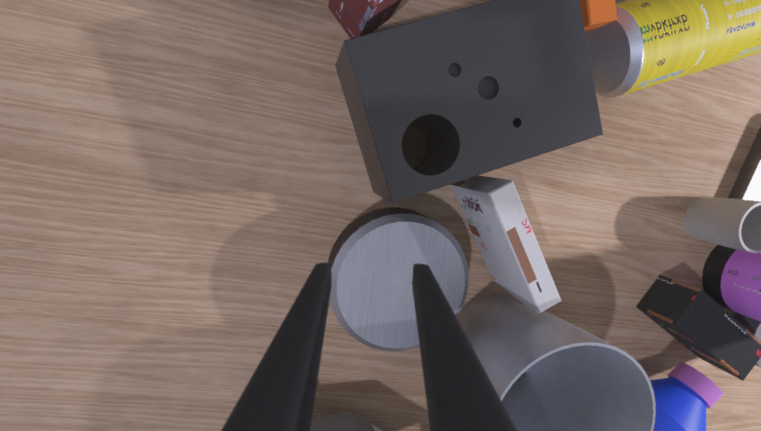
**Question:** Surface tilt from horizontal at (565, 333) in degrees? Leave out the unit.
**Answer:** 87

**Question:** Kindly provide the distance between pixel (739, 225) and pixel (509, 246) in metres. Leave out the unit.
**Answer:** 0.172

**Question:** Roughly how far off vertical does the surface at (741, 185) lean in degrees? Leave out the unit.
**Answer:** 0

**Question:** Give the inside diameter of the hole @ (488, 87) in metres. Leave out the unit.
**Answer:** 0.011

